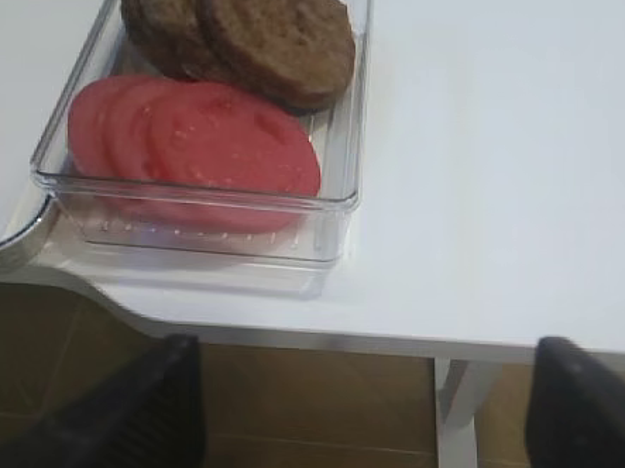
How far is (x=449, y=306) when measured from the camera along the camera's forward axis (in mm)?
311

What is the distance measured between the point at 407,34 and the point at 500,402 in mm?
822

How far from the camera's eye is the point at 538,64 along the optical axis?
1.373 ft

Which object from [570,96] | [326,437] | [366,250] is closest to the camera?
[366,250]

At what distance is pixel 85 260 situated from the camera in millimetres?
322

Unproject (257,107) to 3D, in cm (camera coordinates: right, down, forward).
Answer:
(-2.7, -6.3, 35.0)

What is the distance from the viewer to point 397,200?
34.9 centimetres

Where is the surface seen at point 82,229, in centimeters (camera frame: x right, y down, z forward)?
(-10.3, -0.2, 32.1)

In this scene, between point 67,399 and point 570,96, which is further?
point 67,399

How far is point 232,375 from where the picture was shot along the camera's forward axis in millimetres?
1129

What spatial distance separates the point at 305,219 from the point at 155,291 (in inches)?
2.95

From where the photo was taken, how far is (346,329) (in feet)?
0.99

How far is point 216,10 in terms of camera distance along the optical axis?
33.8cm

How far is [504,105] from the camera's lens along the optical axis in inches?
15.54

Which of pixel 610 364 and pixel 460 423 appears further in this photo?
pixel 460 423

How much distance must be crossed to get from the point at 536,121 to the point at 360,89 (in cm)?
10.5

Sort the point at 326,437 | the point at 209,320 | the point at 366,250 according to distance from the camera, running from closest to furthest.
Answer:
1. the point at 209,320
2. the point at 366,250
3. the point at 326,437

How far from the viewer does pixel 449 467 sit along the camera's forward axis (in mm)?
1029

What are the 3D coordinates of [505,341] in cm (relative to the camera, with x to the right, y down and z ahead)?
(8.6, 4.8, 30.0)

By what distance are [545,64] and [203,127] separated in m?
0.22

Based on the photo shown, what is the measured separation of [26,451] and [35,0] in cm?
41.1

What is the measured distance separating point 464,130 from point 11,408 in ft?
3.23

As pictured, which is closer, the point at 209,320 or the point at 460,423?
the point at 209,320
